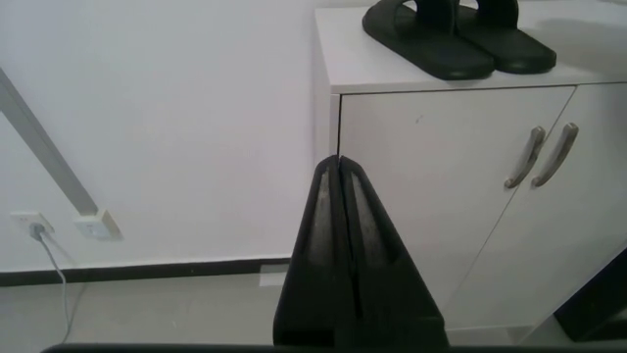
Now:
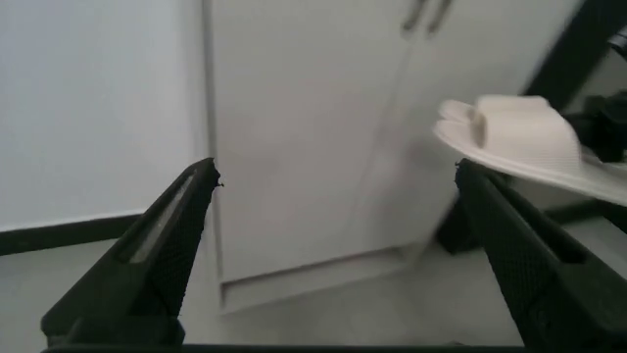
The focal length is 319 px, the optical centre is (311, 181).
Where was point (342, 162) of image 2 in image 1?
[441, 268]
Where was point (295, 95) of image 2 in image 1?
[404, 233]
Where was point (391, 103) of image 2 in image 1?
[492, 231]
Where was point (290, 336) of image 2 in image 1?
out of view
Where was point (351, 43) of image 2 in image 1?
[455, 201]
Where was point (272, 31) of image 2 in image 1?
[390, 203]
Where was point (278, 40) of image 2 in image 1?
[394, 206]
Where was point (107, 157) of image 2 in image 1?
[253, 221]
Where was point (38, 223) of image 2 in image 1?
[205, 258]
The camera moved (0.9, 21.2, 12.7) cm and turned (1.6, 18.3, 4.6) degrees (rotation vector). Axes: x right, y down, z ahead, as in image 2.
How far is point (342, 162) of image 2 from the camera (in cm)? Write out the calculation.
In image 1: (441, 268)
Lens distortion: small
Corrected for the turn = (441, 268) rotated by (-1.6, -18.3, -4.6) degrees = (339, 265)
Parallax in y = 265 - 162 = 103 px
Pixels from centre = 265 - 181 = 84 px
Depth = (focal length * move down - pixels from centre * move ahead) / parallax = (319 * 21.2 - 84 * 12.7) / 103 = (6762.8 - 1066.8) / 103 = 5696 / 103 = 55.3 cm
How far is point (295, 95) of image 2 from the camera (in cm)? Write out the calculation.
In image 1: (404, 233)
Lens distortion: small
Corrected for the turn = (404, 233) rotated by (-1.6, -18.3, -4.6) degrees = (304, 237)
Parallax in y = 237 - 95 = 142 px
Pixels from centre = 237 - 181 = 56 px
Depth = (focal length * move down - pixels from centre * move ahead) / parallax = (319 * 21.2 - 56 * 12.7) / 142 = (6762.8 - 711.2) / 142 = 6051.6 / 142 = 42.6 cm
